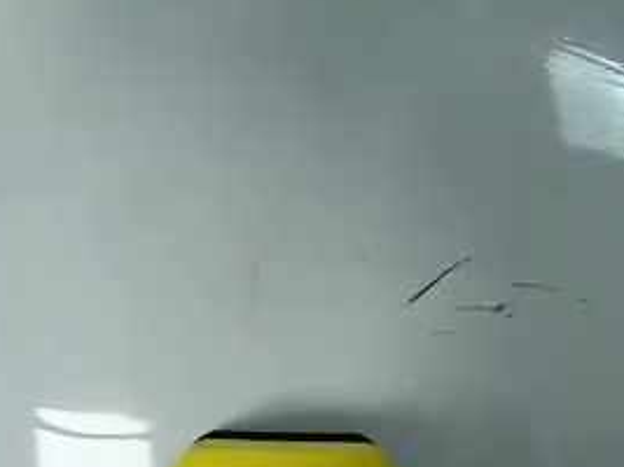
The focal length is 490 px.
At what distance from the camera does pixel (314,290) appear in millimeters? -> The camera is separated from pixel (314,290) by 126 mm.
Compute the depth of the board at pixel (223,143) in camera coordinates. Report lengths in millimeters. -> Looking through the camera, the board at pixel (223,143) is about 137 mm away.
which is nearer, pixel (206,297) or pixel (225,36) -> Between pixel (206,297) and pixel (225,36), the one more in the foreground is pixel (206,297).
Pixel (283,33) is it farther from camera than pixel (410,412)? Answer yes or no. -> Yes
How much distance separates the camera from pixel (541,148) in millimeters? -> Pixel (541,148) lies at roughly 137 mm from the camera.
